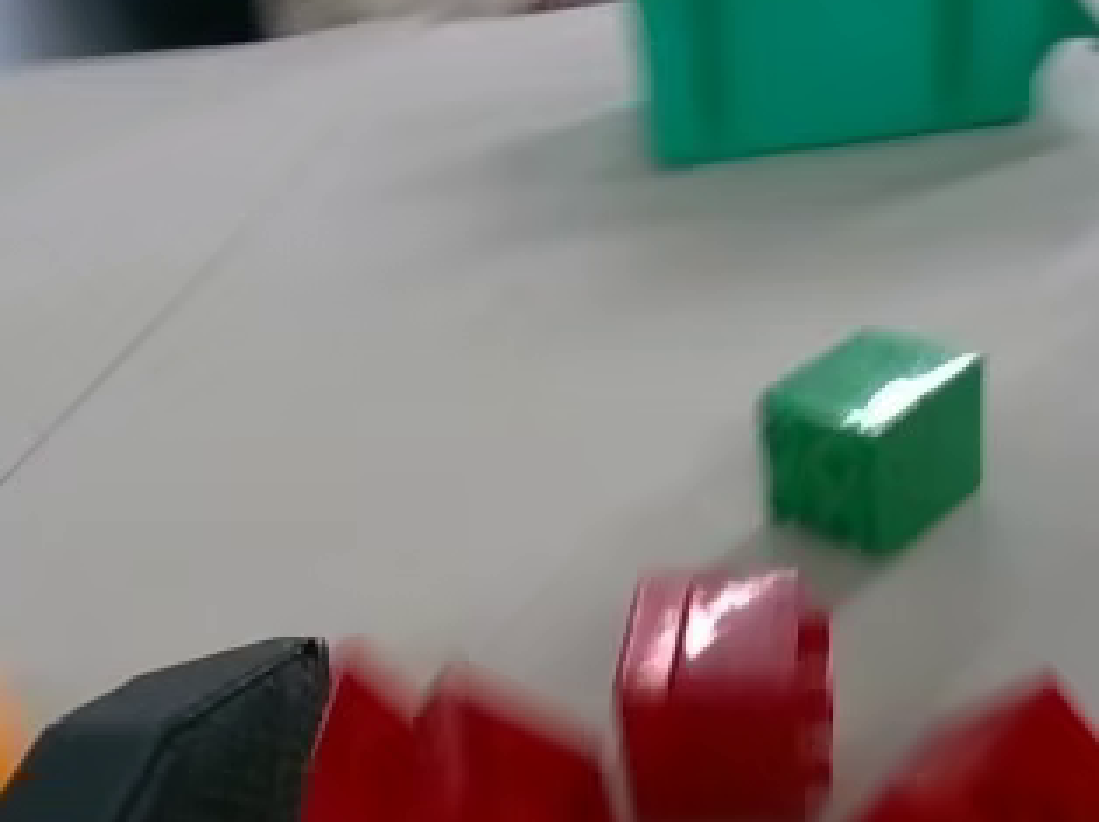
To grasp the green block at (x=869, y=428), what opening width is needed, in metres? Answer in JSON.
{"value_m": 0.049}
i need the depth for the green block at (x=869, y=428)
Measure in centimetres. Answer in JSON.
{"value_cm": 27.8}
